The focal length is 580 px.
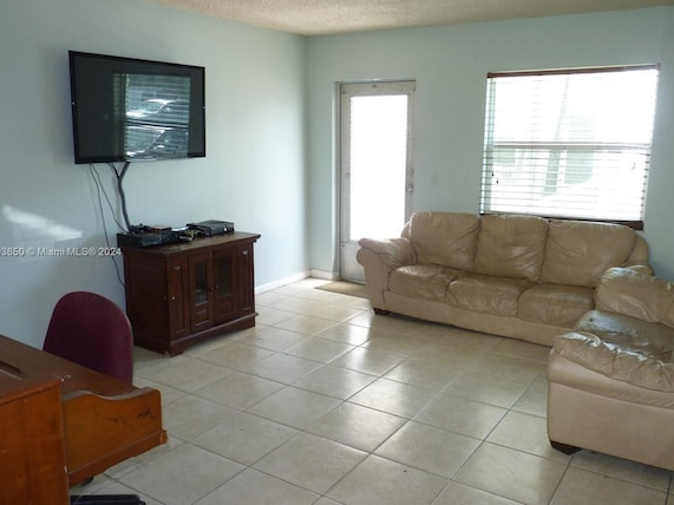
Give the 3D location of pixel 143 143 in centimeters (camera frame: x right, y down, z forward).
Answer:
(-144, -81, 438)

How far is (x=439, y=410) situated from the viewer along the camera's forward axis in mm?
3431

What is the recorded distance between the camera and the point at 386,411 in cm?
342

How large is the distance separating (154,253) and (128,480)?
1.83 m

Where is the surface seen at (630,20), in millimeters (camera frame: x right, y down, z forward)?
(2312, -1824, 4554)

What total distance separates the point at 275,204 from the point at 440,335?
2.29 meters

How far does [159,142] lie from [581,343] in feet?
10.9

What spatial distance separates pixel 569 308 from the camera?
4.27 m

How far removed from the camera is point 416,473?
9.12ft

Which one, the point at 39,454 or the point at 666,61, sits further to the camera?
the point at 666,61

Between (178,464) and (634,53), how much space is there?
441 centimetres

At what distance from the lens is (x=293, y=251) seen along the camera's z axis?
6.40m

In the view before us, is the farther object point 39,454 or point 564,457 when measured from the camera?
point 564,457

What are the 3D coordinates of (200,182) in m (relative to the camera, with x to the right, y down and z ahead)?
(-1.20, -0.61, 5.13)

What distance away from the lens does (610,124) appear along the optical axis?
4.79 meters

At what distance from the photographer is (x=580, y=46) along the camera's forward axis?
477cm

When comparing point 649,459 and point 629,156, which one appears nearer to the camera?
point 649,459

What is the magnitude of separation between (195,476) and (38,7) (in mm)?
3125

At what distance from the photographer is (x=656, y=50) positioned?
449 centimetres

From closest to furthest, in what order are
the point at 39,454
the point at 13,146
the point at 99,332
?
the point at 39,454 → the point at 99,332 → the point at 13,146

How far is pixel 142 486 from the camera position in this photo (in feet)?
8.77

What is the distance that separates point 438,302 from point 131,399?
3.53 meters

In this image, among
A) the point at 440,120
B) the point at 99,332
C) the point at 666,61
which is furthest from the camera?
the point at 440,120
